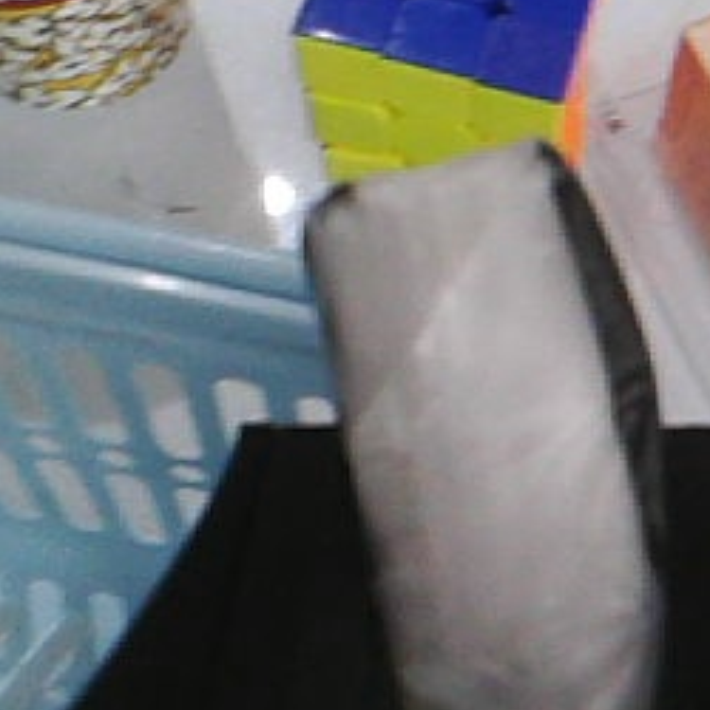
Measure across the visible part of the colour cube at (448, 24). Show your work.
Actual size ≈ 9.0 cm
Endpoints: (304, 0), (584, 47)
Apparent size = √((584 − 304)² + (47 − 0)²) = 284 px
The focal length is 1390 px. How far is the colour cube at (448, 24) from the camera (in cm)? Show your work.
Distance = focal length × actual size / apparent size = 1390 × 9.0 / 284 = 44.0 cm
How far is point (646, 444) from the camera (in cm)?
10.1
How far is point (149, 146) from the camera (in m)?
0.517
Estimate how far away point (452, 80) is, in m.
0.434
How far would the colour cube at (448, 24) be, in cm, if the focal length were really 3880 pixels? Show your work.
Distance = focal length × actual size / apparent size = 3880 × 9.0 / 284 = 123.0 cm
